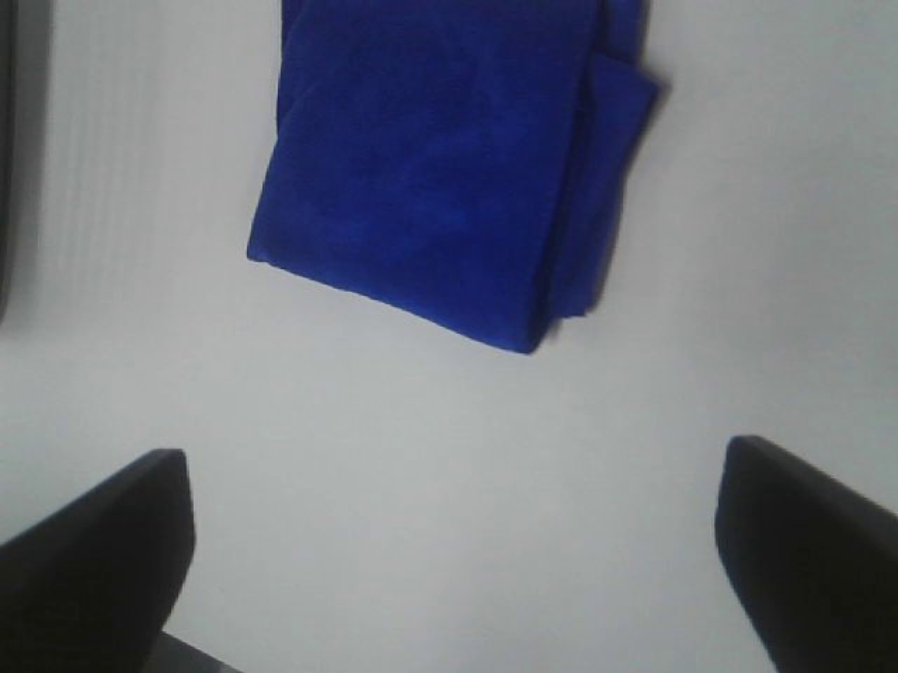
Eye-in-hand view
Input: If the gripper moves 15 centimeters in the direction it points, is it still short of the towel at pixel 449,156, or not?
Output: Yes.
